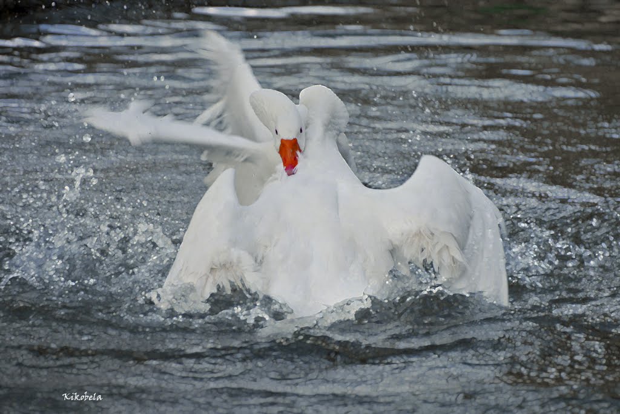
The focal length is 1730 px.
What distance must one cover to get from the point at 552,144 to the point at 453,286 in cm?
455

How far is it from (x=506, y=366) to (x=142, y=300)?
80.3 inches

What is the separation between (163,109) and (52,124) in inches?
38.1

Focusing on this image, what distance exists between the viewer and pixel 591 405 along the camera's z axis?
6598 millimetres

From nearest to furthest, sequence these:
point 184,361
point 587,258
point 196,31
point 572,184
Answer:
point 184,361 < point 587,258 < point 572,184 < point 196,31

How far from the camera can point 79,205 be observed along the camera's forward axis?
10680 mm

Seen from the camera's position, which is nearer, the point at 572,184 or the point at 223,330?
the point at 223,330

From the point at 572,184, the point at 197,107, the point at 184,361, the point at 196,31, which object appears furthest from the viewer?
the point at 196,31

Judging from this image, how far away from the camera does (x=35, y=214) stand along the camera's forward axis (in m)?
10.3

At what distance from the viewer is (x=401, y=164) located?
11.9 m

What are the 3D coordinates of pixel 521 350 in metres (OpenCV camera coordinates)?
(0.90, 0.61, 7.35)

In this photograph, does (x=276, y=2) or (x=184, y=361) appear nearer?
(x=184, y=361)

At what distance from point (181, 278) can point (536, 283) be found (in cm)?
196

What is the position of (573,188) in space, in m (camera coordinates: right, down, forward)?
(1.65, -0.11, 10.84)

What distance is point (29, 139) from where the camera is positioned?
41.4 feet

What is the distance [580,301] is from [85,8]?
12470 millimetres

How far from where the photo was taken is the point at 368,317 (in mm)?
7668

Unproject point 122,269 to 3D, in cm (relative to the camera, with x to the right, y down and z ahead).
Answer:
(-99, 33, 907)

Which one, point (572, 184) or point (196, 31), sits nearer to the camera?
point (572, 184)

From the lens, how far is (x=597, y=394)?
265 inches

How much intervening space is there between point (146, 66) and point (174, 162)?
3.87m

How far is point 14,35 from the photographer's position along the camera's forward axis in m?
17.8

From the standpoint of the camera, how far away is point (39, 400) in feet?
22.0
